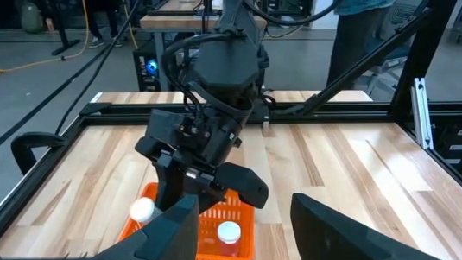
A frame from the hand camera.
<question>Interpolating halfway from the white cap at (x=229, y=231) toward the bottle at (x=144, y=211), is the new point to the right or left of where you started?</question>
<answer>Left.</answer>
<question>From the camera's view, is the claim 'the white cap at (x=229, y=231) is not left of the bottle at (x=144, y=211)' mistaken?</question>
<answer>No.</answer>
